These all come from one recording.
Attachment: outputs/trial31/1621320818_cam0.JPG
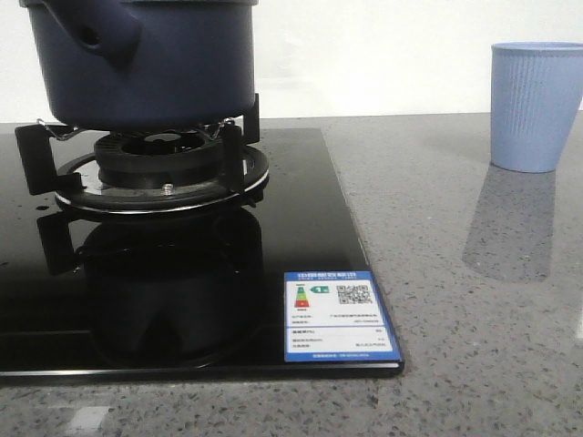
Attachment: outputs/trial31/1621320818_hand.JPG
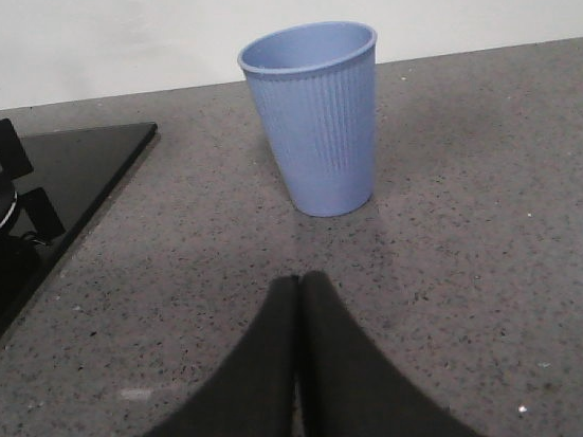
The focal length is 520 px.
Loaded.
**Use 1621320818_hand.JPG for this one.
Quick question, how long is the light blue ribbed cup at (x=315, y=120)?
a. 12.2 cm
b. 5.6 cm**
a

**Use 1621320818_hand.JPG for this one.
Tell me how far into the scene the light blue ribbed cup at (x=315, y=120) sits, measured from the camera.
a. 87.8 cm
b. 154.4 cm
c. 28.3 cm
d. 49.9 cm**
c

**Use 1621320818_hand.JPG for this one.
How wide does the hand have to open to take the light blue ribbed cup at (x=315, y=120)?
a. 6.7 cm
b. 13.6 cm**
a

